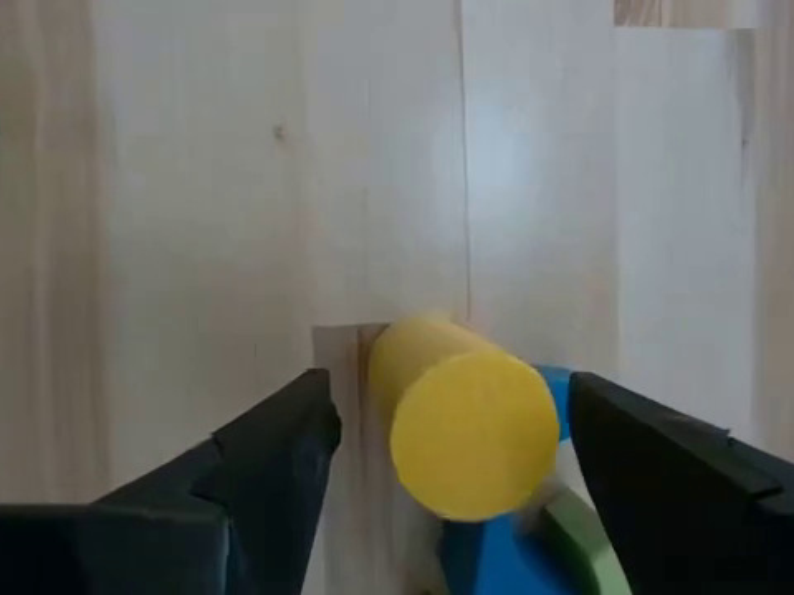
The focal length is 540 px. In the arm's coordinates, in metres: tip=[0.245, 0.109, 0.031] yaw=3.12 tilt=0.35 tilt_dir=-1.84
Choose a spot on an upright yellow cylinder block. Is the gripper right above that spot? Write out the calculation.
Upright yellow cylinder block: at (462, 415)
Spot straight below the gripper: (457, 393)
Offset right in the picture ≈ -0.003 m
Offset up in the picture ≈ 0.000 m
Picture right, in the arm's axes = (cos(yaw), sin(yaw)) = (cos(3.12), sin(3.12)) = (-1.000, 0.022)
Picture up, in the arm's axes = (-sin(yaw), cos(yaw)) = (-0.022, -1.000)
Move = offset right * picture right + offset up * picture up = -0.003 * (-1.000, 0.022) + 0.000 * (-0.022, -1.000) = (0.003, 0.000) m
Target = tip + move = (0.245, 0.109) + (0.003, 0.000) = (0.248, 0.109) m
Distance to move = sqrt(0.003^2 + 0.000^2) = 0.003 m
Lined up (within 0.02 m)? 0.003 < 0.02, so yes
